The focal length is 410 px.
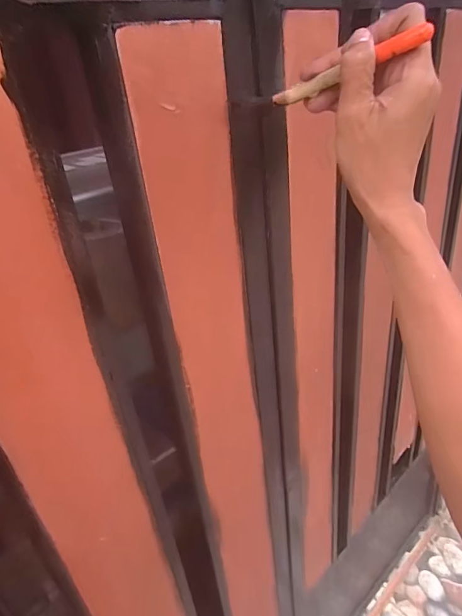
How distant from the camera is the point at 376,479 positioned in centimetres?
96.0

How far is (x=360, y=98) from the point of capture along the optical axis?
254 millimetres

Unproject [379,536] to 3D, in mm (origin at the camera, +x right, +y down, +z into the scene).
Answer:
(446, 686, 1243)

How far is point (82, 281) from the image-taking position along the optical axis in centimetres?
33.2

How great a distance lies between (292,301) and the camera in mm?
519

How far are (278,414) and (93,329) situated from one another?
31.7 centimetres

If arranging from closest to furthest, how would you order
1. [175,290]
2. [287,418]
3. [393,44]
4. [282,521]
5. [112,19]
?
[393,44], [112,19], [175,290], [287,418], [282,521]

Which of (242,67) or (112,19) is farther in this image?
(242,67)

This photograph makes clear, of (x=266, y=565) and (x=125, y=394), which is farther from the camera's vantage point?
(x=266, y=565)

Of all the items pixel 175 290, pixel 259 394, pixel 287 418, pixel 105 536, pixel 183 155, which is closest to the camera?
pixel 183 155

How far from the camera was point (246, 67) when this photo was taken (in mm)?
368

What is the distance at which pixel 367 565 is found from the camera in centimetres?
122.5

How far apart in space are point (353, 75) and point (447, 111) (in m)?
0.528

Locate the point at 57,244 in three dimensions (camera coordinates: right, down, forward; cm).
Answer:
(-12.9, -4.7, 30.8)

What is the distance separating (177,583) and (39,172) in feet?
1.721

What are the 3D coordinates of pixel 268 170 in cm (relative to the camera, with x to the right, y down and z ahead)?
(3.8, -13.9, 42.0)

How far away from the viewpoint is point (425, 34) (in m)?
0.236

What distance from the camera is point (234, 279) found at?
44.3cm

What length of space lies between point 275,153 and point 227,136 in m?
0.065

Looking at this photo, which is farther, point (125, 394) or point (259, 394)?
point (259, 394)

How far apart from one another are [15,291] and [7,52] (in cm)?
15.2

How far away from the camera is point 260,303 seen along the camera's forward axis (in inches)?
18.85

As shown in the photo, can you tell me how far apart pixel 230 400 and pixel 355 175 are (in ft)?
1.025
